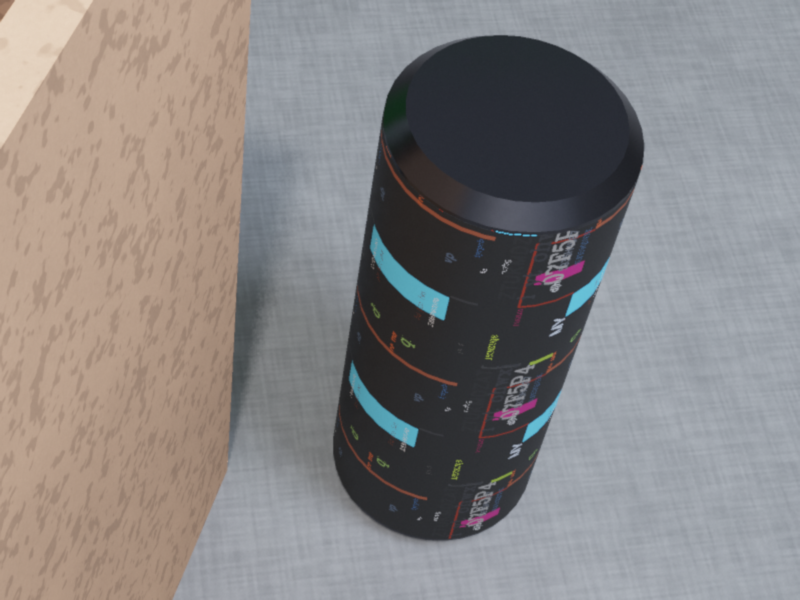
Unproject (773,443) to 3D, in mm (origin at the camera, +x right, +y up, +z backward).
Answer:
(104, -40, -431)

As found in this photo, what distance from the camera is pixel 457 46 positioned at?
31.8 cm

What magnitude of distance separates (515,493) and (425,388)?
0.06 metres

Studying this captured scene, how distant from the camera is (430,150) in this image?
30.0 cm

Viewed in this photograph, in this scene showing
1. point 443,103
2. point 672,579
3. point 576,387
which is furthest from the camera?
point 576,387

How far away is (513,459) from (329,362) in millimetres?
77

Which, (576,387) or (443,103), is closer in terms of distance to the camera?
(443,103)

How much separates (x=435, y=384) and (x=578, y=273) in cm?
4.6

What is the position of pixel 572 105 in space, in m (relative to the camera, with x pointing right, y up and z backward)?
(0.035, 0.039, -0.312)

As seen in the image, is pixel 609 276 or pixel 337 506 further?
pixel 609 276

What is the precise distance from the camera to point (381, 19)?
51.3 centimetres

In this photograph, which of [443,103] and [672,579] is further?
[672,579]

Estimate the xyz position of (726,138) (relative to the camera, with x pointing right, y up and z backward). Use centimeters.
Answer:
(10.5, 5.2, -49.9)

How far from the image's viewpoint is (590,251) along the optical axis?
31.0 cm

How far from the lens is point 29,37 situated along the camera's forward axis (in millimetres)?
187

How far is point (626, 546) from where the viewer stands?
407 mm

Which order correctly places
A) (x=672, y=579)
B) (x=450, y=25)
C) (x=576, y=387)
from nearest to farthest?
1. (x=672, y=579)
2. (x=576, y=387)
3. (x=450, y=25)

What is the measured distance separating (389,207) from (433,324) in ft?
0.09

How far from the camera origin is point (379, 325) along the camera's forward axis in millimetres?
340

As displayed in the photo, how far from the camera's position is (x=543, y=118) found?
0.31m

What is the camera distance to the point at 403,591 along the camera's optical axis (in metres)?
0.39

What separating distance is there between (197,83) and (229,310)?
95mm

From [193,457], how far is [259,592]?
0.169 ft
